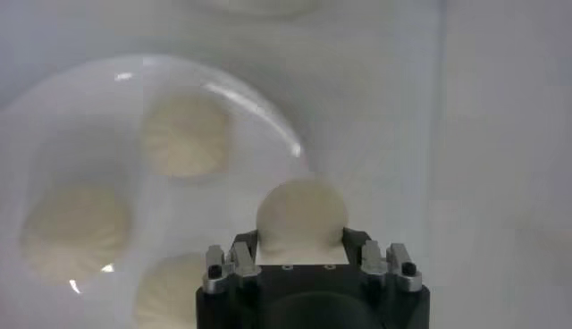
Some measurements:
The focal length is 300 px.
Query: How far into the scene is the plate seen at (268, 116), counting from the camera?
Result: about 31.7 cm
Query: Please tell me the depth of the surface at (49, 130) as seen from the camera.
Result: about 25.5 cm
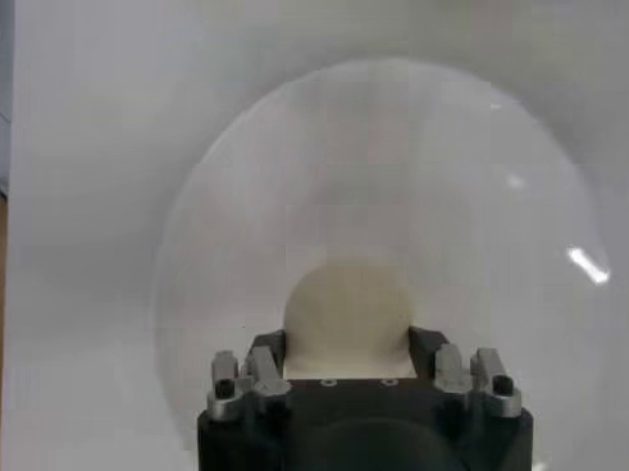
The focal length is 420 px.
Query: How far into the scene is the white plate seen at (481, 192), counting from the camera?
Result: about 29.2 cm
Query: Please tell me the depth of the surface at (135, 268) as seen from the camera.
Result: about 26.1 cm
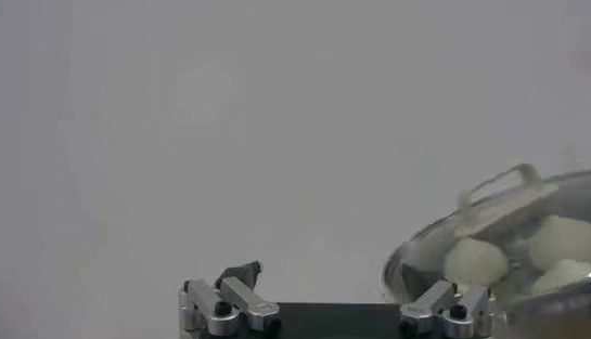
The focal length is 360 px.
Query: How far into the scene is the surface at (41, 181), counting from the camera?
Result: about 64.8 cm
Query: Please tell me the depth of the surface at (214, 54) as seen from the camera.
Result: about 67.5 cm
